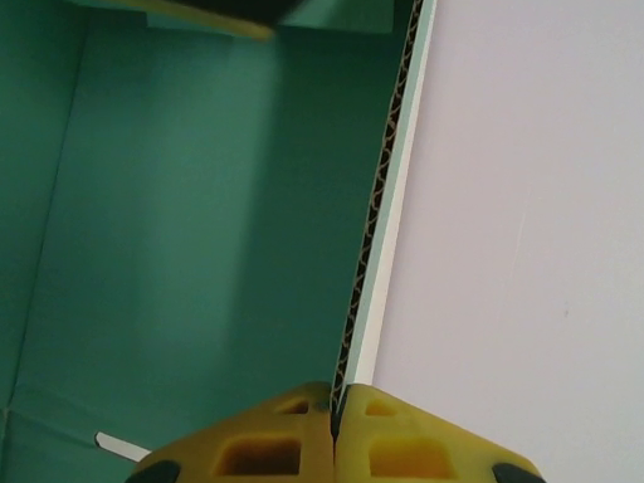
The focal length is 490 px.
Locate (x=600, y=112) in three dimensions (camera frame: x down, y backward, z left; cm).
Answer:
(-11.5, -42.4, -24.8)

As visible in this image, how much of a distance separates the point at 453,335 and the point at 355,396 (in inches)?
17.41

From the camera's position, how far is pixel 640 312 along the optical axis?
0.422 meters

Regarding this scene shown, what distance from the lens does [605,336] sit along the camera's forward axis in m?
0.437

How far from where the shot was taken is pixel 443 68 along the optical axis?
48.4cm

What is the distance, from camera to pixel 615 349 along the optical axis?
0.434m

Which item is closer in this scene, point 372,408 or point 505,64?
point 372,408

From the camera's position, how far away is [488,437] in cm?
49.1

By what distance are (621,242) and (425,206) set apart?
0.181 m

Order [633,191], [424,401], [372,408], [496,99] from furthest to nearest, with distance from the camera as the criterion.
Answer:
[424,401], [496,99], [633,191], [372,408]

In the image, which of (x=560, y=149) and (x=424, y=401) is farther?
(x=424, y=401)

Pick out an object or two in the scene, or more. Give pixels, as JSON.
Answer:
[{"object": "paper box", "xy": [181, 240]}]

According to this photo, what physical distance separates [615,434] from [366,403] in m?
0.464

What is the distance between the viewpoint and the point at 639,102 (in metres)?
0.410

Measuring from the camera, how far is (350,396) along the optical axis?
0.273 ft

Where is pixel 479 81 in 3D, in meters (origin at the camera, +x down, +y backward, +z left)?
(-0.157, -0.470, -0.154)

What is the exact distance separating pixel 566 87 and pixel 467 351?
0.884 feet

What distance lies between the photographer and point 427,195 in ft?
1.650
